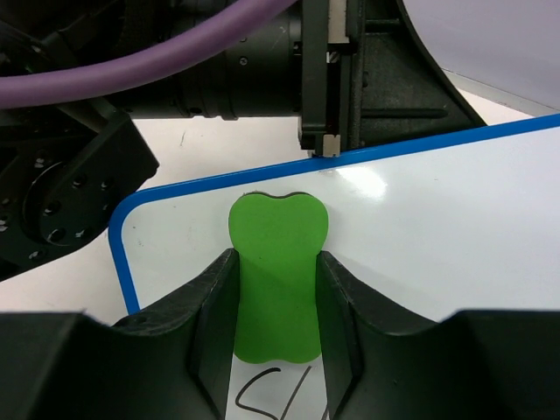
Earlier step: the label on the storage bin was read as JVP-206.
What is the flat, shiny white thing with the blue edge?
A whiteboard
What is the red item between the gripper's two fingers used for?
The item between the fingers is green, not red, and it looks like an eraser for wiping off marks.
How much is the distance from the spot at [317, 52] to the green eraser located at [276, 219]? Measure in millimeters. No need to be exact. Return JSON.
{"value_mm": 65}
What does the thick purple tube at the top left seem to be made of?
It seems to be made of flexible plastic or rubber.
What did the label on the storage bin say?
JVP-206
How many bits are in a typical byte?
Eight bits
